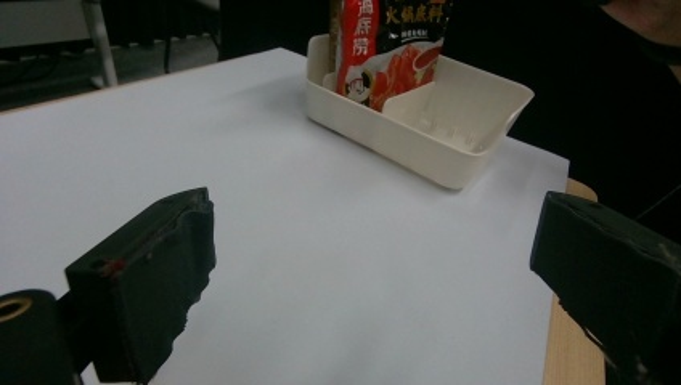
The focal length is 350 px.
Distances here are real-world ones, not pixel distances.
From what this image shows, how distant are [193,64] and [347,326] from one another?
2.239m

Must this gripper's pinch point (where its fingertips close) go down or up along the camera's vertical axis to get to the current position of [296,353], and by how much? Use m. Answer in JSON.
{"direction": "down", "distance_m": 0.086}

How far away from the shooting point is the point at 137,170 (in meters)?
0.303

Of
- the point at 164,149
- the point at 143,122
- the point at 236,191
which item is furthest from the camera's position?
the point at 143,122

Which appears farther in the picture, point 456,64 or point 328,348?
point 456,64

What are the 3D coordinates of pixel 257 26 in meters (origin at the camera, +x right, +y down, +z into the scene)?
(-0.311, -0.626, 1.302)

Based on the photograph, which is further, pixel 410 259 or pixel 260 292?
pixel 410 259

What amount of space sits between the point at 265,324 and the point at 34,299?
0.561 ft

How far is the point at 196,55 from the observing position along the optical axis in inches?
87.45

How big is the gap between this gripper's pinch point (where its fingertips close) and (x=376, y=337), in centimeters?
13.7

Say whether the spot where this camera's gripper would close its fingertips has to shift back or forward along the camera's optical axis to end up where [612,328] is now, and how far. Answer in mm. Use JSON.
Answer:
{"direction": "back", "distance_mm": 43}

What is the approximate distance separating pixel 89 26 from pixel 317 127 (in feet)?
5.225

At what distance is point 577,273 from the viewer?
0.078 meters

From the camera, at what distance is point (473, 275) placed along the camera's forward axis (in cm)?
27.8

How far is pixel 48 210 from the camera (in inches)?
9.91

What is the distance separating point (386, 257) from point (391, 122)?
14.6 cm

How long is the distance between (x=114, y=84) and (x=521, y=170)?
5.955 ft

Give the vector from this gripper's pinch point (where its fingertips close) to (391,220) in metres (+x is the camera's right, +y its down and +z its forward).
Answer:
(0.035, 0.017, 0.199)

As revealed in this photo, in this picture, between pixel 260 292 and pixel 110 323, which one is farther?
pixel 260 292

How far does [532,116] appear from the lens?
25.46 inches

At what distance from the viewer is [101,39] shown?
1.495 meters

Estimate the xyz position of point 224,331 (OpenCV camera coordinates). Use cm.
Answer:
(-6.9, 8.2, 20.6)

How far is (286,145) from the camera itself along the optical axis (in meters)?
0.380

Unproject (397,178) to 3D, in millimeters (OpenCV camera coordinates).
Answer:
(59, -15, 366)

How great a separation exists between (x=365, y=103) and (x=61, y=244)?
309mm

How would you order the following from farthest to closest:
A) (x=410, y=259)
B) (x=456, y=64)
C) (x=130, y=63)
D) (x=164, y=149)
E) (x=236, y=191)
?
(x=130, y=63)
(x=456, y=64)
(x=164, y=149)
(x=236, y=191)
(x=410, y=259)

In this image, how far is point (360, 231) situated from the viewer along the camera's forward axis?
0.965ft
